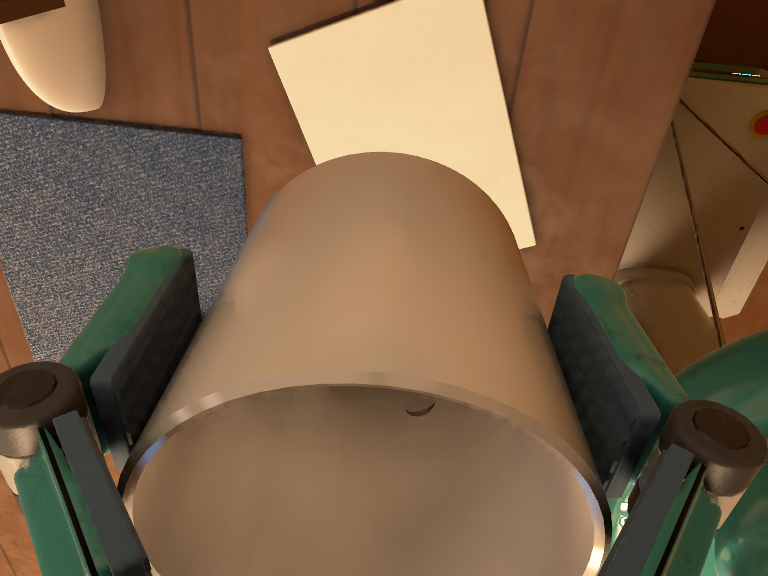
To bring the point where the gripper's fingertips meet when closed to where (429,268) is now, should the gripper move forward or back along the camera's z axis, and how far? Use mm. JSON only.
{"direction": "back", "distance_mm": 28}

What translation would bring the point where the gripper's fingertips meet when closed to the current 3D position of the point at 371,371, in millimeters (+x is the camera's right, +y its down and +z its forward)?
(0, 6, -55)

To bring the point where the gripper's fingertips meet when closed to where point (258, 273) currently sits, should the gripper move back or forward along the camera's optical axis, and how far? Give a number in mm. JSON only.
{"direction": "back", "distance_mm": 21}

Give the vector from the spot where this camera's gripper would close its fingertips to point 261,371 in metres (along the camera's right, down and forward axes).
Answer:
(-0.017, 0.007, -0.052)

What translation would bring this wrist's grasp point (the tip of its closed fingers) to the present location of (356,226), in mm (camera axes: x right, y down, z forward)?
(-4, -18, -17)

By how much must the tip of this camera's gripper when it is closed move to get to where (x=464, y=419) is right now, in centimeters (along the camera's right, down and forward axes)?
(2.6, 3.5, 3.8)

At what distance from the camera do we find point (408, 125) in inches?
20.02

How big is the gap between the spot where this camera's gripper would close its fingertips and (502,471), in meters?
0.055

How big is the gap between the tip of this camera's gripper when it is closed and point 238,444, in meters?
0.054

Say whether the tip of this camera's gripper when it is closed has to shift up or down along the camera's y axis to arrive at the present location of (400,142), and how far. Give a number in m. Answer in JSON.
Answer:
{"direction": "up", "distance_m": 0.137}

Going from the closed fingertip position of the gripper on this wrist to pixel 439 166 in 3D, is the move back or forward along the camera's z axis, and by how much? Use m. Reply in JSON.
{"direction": "forward", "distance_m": 0.020}

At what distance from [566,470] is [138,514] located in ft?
0.278

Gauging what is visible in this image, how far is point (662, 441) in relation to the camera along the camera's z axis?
0.098 metres

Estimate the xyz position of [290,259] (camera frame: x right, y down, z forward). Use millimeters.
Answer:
(-19, -6, 114)

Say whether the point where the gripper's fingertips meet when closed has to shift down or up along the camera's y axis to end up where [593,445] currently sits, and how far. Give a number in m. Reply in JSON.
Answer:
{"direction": "down", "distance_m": 0.026}

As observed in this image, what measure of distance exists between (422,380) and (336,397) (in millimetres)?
114

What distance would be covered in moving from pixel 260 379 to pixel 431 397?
0.115 metres

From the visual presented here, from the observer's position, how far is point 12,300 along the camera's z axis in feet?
2.190

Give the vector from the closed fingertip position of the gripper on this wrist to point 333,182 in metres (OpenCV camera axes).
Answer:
(-0.011, -0.032, 0.007)

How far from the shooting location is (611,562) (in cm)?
7.5
